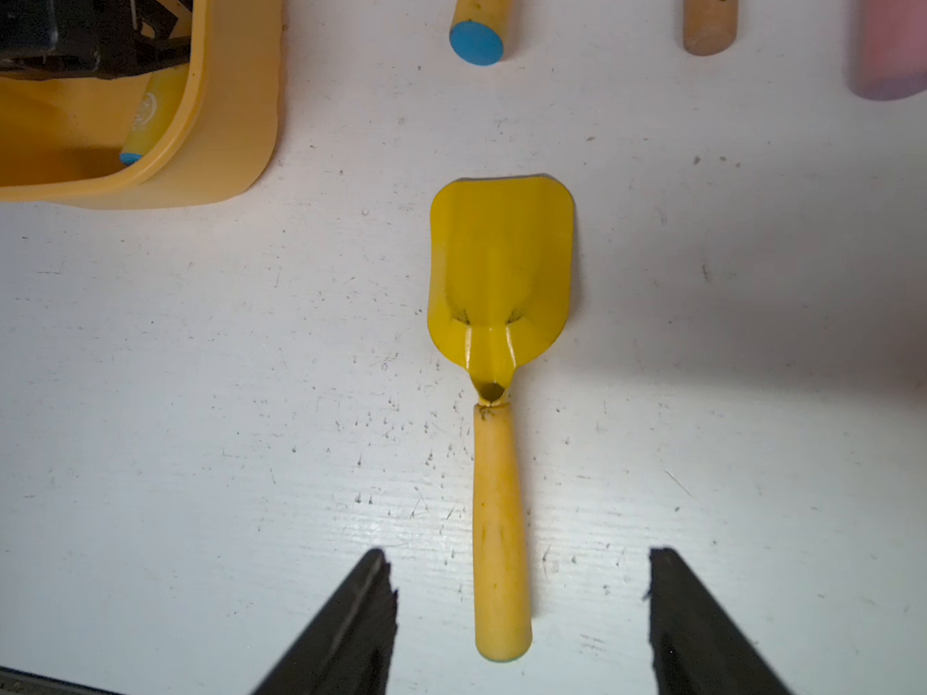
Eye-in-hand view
In a NumPy image array indexed as img[row, col] with row 0 at the top, is the row index of the wooden handle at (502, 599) larger than that of the pointed yellow shovel? -> yes
If objects in the photo were listed from top to bottom, which of the wooden handle or the pointed yellow shovel would come earlier? -> the pointed yellow shovel
